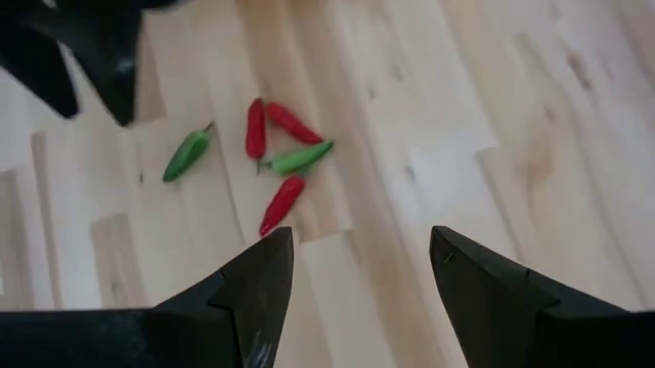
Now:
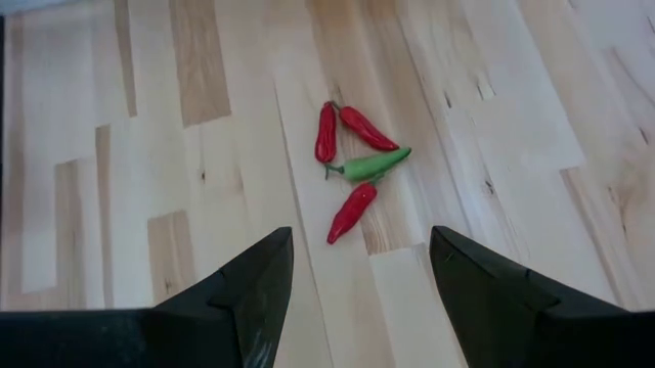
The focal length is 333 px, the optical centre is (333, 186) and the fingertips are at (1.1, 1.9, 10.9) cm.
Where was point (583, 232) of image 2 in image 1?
[496, 210]
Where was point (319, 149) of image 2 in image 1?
[250, 145]
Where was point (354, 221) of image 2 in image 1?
[284, 212]
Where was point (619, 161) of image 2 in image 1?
[528, 141]
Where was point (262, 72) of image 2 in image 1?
[194, 74]
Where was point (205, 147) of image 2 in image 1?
[141, 149]
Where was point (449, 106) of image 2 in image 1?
[372, 97]
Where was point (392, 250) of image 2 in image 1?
[321, 238]
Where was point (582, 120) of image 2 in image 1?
[494, 104]
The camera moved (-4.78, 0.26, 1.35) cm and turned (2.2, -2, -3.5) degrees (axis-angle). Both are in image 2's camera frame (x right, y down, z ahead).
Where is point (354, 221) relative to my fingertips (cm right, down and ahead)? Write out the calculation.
Match in image 1: (284, 212)
Lens distortion: small
Corrected for the turn = (284, 212) rotated by (-2.2, 2, 3.5) degrees = (294, 222)
Disparity in x = 294 - 354 = -60 px
Pixels from centre = 294 - 333 = -39 px
Depth = (focal length * move right - pixels from centre * move ahead) / disparity = (333 * (-4.78) - (-39) * 1.35) / (-60) = (-1591.74 - (-52.65)) / (-60) = -1539.09 / (-60) = 25.7 cm
Right of the camera = (x - centre x) * depth / focal length = (354 - 333) * 25.7 / 333 = 1.6 cm
Down from the camera = (y - centre y) * depth / focal length = (221 - 186) * 25.7 / 333 = 2.7 cm
Offset = (right, down, depth) - fingertips = (1.6, 2.7, 25.7) - (1.1, 1.9, 10.9) = (0.5, 0.8, 14.8) cm
If I closed now, would that point be between the fingertips? no
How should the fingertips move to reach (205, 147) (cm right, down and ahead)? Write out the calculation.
Match in image 1: (141, 149)
Lens distortion: small
Corrected for the turn = (141, 149) rotated by (-2.2, 2, 3.5) degrees = (159, 151)
Disparity in x = 159 - 205 = -46 px
Pixels from centre = 159 - 333 = -174 px
Depth = (focal length * move right - pixels from centre * move ahead) / disparity = (333 * (-4.78) - (-174) * 1.35) / (-46) = (-1591.74 - (-234.9)) / (-46) = -1356.84 / (-46) = 29.5 cm
Right of the camera = (x - centre x) * depth / focal length = (205 - 333) * 29.5 / 333 = -11.3 cm
Down from the camera = (y - centre y) * depth / focal length = (147 - 186) * 29.5 / 333 = -3.5 cm
Offset = (right, down, depth) - fingertips = (-11.3, -3.5, 29.5) - (1.1, 1.9, 10.9) = (-12.4, -5.4, 18.6) cm
If I closed now, would that point be between the fingertips? no
